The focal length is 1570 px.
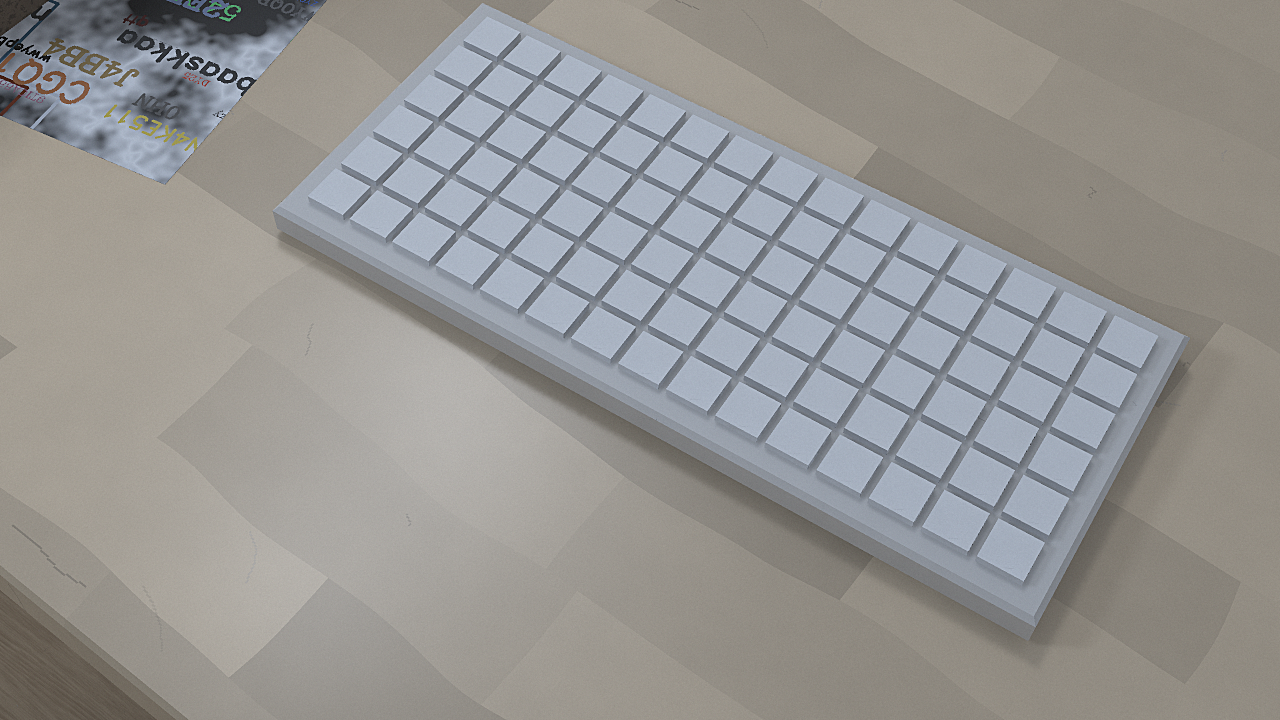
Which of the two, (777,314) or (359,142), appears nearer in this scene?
(777,314)

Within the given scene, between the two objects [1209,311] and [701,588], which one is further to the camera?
[1209,311]

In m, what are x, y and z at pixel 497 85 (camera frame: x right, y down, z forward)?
(-0.054, -0.105, 0.600)

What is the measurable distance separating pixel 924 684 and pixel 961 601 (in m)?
0.030

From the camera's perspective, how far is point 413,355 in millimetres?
550

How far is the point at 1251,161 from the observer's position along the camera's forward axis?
609 millimetres

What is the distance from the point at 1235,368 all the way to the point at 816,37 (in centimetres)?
21.2

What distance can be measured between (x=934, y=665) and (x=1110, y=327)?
0.453 feet

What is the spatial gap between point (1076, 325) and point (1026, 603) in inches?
4.27

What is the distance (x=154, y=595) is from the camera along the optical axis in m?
0.496

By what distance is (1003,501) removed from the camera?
505mm

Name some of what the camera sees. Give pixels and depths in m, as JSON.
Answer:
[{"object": "keyboard", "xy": [748, 308], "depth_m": 0.543}]

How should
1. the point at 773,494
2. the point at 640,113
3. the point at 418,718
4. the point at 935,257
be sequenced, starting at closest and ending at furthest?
the point at 418,718, the point at 773,494, the point at 935,257, the point at 640,113

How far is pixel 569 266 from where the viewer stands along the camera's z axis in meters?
0.552

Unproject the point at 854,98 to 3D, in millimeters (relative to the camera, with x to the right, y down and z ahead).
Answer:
(85, -104, 624)

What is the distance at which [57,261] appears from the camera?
1.869 ft

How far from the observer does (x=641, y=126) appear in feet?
1.936

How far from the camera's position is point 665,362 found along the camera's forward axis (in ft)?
1.737
